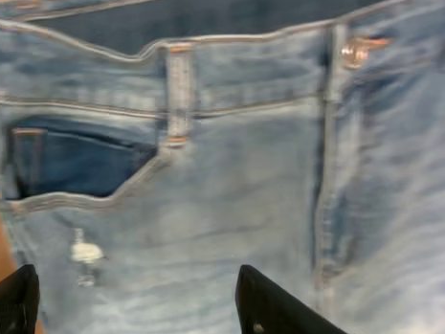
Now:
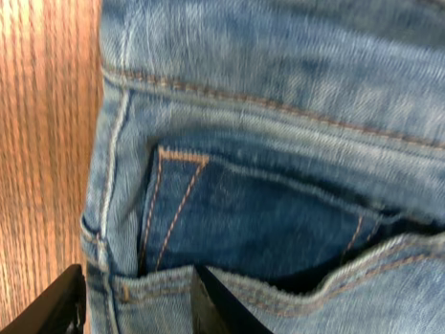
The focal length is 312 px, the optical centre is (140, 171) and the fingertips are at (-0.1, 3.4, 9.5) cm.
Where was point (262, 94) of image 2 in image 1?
[53, 97]
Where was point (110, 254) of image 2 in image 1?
[1, 187]
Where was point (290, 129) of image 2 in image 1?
[76, 111]
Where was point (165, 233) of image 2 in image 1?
[32, 174]
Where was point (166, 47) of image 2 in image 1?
out of view
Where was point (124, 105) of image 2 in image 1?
out of view
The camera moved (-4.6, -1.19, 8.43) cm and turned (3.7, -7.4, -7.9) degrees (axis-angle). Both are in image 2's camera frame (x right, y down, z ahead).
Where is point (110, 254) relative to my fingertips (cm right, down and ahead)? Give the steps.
In image 1: (1, 187)
Lens distortion: small
Without the rotation = (1, 187) rotated by (-3.7, 7.4, 7.9) degrees = (44, 190)
Parallax in x = 44 - 110 = -66 px
Pixels from centre = 44 - 140 = -96 px
Depth = (focal length × move right - pixels from centre × move ahead) / parallax = (312 × (-4.6) - (-96) × 8.43) / (-66) = (-1435.2 - (-809.28)) / (-66) = -625.92 / (-66) = 9.5 cm
Right of the camera = (x - centre x) × depth / focal length = (110 - 140) × 9.5 / 312 = -0.9 cm
Down from the camera = (y - centre y) × depth / focal length = (254 - 171) × 9.5 / 312 = 2.5 cm
Offset = (right, down, depth) - fingertips = (-0.9, 2.5, 9.5) - (-0.1, 3.4, 9.5) = (-0.8, -0.9, 0.0) cm
Between the fingers? yes
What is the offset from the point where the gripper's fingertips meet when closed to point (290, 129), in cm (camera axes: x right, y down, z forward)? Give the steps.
In image 1: (76, 111)
Lens distortion: small
Without the rotation = (76, 111) rotated by (-3.7, 7.4, 7.9) degrees = (125, 127)
Parallax in x = 125 - 290 = -165 px
Pixels from centre = 125 - 140 = -15 px
Depth = (focal length × move right - pixels from centre × move ahead) / parallax = (312 × (-4.6) - (-15) × 8.43) / (-165) = (-1435.2 - (-126.45)) / (-165) = -1308.75 / (-165) = 7.9 cm
Right of the camera = (x - centre x) × depth / focal length = (290 - 140) × 7.9 / 312 = 3.8 cm
Down from the camera = (y - centre y) × depth / focal length = (129 - 171) × 7.9 / 312 = -1.1 cm
Offset = (right, down, depth) - fingertips = (3.8, -1.1, 7.9) - (-0.1, 3.4, 9.5) = (3.9, -4.5, -1.6) cm
Between the fingers? no
